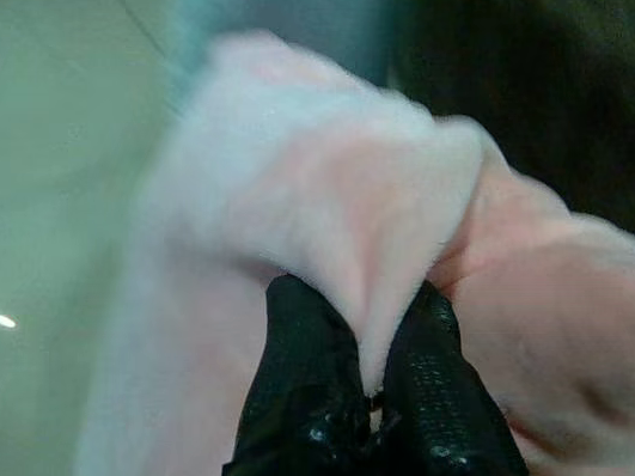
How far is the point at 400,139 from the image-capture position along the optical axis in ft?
0.334

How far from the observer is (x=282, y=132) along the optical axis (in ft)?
0.396

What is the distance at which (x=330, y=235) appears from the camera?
8.6 cm

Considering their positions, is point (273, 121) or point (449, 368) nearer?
point (449, 368)

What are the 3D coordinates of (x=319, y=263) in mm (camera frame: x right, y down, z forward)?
(0, 5, 83)

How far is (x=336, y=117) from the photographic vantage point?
11.4 centimetres

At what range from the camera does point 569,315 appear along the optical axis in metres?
0.076

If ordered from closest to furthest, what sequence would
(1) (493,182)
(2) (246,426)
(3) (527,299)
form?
(2) (246,426) → (3) (527,299) → (1) (493,182)

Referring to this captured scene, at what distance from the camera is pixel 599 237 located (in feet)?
0.309

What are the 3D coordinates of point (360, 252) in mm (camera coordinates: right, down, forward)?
(7, 3, 80)

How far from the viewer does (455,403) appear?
60 mm

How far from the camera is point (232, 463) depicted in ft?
0.197

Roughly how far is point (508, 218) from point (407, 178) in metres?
0.025

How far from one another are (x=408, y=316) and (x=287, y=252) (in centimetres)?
2.9

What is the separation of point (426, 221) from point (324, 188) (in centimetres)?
2.3

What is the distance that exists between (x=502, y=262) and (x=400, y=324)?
0.110 feet

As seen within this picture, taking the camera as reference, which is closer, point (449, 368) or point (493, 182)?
point (449, 368)

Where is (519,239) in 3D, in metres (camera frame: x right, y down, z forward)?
(0.040, 0.000, 0.095)

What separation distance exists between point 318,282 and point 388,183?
0.080 ft

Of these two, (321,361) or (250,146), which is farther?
(250,146)

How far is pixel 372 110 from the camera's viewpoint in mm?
112

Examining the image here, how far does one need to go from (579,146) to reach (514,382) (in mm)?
94

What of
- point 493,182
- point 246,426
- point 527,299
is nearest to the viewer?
point 246,426
